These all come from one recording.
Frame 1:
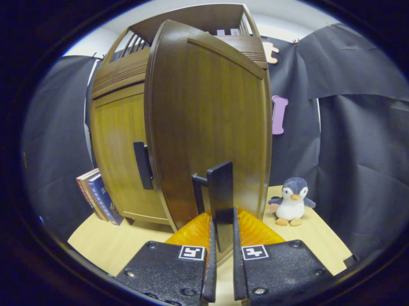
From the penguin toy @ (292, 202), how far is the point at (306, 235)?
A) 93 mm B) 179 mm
B) 179 mm
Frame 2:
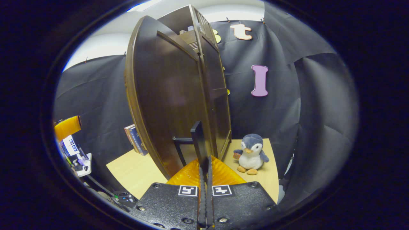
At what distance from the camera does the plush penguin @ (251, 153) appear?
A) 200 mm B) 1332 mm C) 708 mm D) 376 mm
D) 376 mm
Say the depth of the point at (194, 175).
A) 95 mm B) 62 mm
A) 95 mm
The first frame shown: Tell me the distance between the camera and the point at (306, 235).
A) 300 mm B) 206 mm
A) 300 mm
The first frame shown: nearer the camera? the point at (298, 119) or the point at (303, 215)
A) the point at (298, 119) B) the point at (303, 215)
B) the point at (303, 215)
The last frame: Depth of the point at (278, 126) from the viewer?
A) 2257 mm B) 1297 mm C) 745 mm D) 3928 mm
C) 745 mm
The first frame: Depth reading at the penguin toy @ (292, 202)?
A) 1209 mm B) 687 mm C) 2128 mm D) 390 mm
D) 390 mm
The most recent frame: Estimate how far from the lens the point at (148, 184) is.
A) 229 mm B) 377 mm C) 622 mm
B) 377 mm
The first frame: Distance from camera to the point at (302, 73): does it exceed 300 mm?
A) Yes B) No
A) Yes
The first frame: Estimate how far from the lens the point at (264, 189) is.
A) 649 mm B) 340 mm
B) 340 mm
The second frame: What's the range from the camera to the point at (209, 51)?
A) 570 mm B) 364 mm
B) 364 mm
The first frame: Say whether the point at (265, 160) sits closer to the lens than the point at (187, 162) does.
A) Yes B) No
B) No
